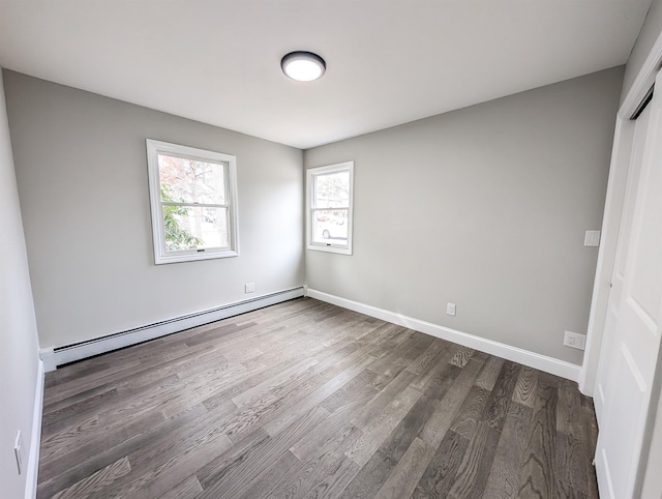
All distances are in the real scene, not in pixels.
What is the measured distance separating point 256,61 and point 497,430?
3.01 m

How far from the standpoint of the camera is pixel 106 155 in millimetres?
2469

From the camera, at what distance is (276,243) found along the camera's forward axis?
402 cm

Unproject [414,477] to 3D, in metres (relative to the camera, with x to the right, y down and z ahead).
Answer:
(0.44, 1.22, 1.38)

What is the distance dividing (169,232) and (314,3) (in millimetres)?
2652

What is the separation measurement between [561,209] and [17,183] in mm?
4450

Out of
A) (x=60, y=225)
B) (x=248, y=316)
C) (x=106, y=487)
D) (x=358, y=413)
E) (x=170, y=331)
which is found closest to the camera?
(x=106, y=487)

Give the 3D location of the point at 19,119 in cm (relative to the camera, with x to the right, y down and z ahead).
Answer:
(-250, -104, 206)

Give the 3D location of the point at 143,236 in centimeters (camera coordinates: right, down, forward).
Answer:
(-200, -14, 275)

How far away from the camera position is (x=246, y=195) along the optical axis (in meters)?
3.58

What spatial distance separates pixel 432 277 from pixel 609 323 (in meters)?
1.41

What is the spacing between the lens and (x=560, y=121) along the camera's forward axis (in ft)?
6.94

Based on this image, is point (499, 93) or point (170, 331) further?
point (170, 331)

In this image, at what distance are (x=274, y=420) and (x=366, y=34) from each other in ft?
8.41

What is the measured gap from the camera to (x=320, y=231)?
14.1ft

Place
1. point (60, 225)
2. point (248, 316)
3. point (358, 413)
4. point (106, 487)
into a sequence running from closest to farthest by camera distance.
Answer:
point (106, 487) < point (358, 413) < point (60, 225) < point (248, 316)

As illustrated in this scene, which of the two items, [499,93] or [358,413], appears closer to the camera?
[358,413]

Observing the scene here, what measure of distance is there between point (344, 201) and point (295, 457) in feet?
10.0

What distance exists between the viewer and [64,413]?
1.80 metres

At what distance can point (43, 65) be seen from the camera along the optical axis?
1942 mm

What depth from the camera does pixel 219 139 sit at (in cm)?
324

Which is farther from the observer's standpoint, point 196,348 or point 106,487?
point 196,348

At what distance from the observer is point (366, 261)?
11.7 ft
